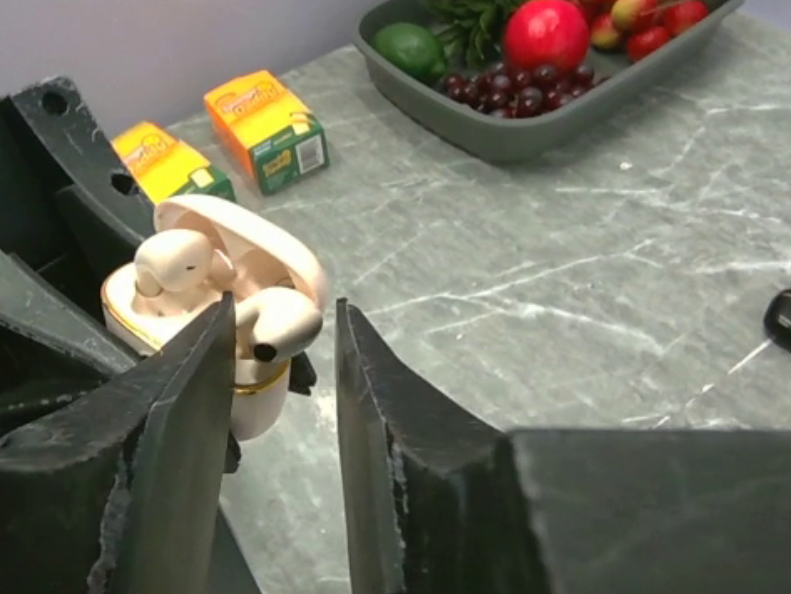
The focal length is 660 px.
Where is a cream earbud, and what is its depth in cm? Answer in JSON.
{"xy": [281, 322], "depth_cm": 14.4}
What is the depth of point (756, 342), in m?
0.45
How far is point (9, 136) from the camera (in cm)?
19.9
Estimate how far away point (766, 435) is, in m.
0.03
